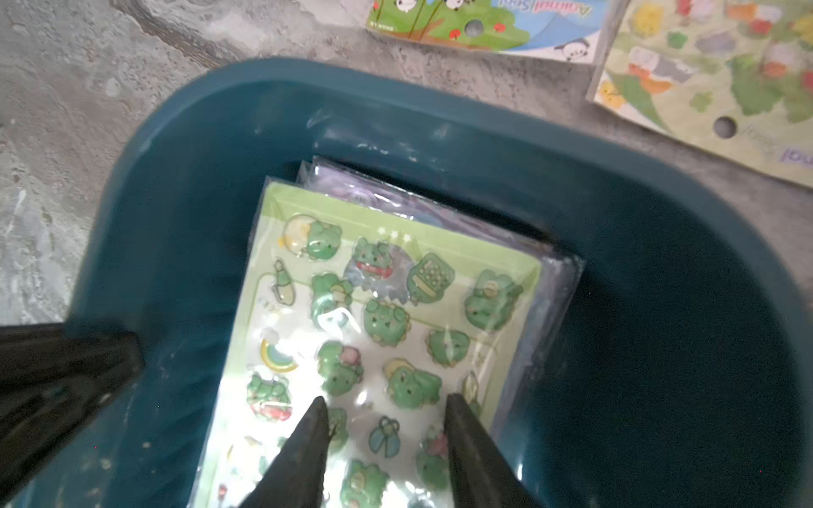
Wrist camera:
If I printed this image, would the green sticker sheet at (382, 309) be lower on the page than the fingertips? no
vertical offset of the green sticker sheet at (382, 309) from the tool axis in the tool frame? up: 2.7cm
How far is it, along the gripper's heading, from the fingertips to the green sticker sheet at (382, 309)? 1.6cm
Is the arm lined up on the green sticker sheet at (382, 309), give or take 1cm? no
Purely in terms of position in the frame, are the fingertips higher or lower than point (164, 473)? higher
